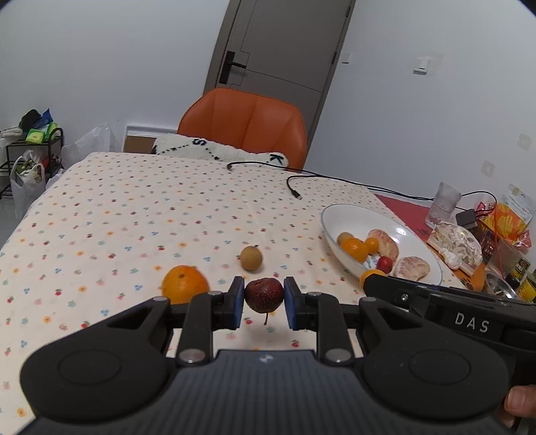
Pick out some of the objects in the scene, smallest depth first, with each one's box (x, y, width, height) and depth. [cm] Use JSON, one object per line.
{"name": "orange fruit", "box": [161, 265, 49, 39], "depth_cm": 18.0}
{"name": "brown longan fruit", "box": [240, 246, 23, 26], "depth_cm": 25.5}
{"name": "orange fruit", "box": [341, 238, 27, 25], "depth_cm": 29.1}
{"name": "peeled pomelo piece", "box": [393, 256, 37, 25], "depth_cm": 30.7}
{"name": "orange fruit", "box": [364, 237, 15, 17], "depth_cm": 34.1}
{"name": "peeled pomelo piece", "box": [368, 229, 31, 34], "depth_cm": 35.3}
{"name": "white bowl", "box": [321, 204, 121, 81], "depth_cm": 37.2}
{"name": "clear drinking glass", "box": [425, 182, 37, 47], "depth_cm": 53.9}
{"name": "orange leather chair", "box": [178, 88, 129, 81], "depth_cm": 89.1}
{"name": "clear plastic bag", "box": [61, 123, 59, 46], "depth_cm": 117.9}

